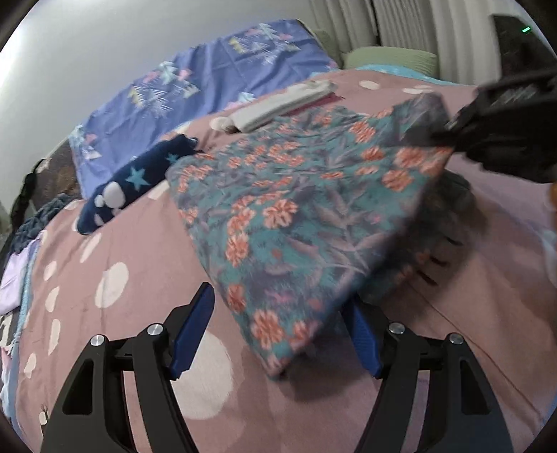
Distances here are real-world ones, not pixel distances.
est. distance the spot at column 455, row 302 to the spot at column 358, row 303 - 77 mm
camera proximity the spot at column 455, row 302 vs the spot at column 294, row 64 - The spot at column 455, row 302
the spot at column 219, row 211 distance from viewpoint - 164 mm
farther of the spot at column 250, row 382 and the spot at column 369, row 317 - The spot at column 250, row 382
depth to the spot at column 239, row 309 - 111 mm
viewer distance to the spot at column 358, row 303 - 92 mm
